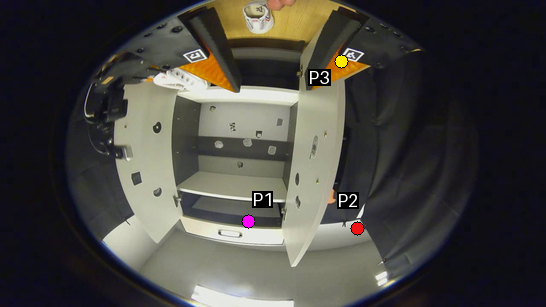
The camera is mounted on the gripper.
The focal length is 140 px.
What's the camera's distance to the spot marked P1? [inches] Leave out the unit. 22.9
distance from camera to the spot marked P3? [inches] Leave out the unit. 3.1
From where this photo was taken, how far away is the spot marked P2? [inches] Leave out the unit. 54.8
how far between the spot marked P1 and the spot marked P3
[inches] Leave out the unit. 28.1
